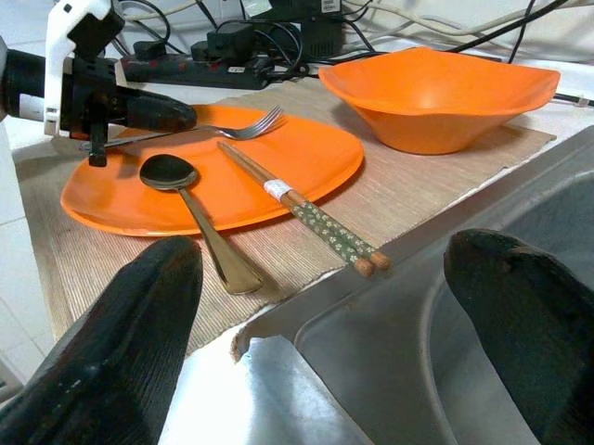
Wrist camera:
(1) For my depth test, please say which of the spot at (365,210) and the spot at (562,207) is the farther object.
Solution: the spot at (562,207)
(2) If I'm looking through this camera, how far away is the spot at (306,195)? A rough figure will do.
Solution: about 26 cm
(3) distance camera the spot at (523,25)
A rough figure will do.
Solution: about 40 cm
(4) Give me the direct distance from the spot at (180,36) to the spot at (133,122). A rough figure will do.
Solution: about 45 cm
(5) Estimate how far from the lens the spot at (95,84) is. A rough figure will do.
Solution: about 29 cm
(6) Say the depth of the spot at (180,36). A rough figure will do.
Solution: about 69 cm
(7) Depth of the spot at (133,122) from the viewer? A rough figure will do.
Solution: about 33 cm
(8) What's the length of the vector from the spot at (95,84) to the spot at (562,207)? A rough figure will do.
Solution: about 38 cm
